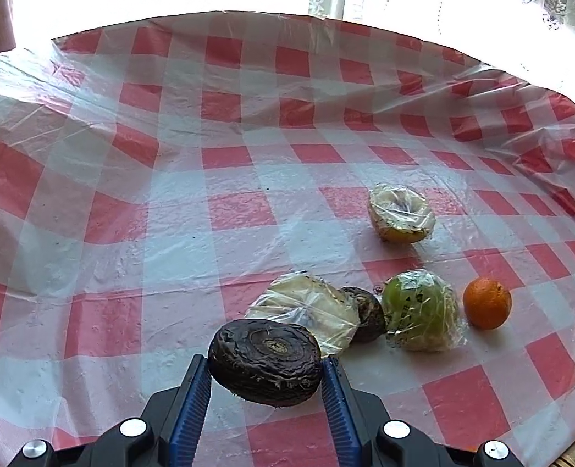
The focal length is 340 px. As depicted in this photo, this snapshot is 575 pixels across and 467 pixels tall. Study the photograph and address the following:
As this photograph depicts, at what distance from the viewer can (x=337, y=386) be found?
0.092 metres

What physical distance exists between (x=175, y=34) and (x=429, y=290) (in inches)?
19.49

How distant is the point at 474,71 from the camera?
1.885 ft

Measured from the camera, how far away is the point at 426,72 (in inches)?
22.63

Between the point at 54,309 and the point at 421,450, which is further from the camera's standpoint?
the point at 54,309

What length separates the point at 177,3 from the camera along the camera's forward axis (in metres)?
0.476

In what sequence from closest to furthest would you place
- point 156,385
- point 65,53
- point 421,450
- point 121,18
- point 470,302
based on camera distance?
point 421,450
point 156,385
point 470,302
point 65,53
point 121,18

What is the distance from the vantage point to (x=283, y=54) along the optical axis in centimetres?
50.6

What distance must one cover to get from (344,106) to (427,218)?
0.310 m

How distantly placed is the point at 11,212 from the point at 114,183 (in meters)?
0.111

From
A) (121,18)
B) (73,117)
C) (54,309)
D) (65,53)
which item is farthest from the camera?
(121,18)

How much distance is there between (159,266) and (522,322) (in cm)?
31.0

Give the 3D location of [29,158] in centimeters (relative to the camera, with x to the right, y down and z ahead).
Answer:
(-21.4, -7.3, 22.1)

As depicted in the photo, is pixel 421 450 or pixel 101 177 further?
pixel 101 177

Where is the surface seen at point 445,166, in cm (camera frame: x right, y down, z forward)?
(23.0, -10.3, 45.3)

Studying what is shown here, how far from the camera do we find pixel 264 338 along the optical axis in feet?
0.377

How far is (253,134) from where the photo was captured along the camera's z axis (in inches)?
17.56

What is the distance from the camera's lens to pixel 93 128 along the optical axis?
0.945 ft

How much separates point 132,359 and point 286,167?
0.878ft

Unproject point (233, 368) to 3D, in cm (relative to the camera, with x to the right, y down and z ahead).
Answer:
(-1.7, 4.3, 10.2)

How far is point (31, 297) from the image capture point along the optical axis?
0.638ft

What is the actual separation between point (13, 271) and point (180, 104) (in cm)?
31.5

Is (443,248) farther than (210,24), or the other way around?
(210,24)
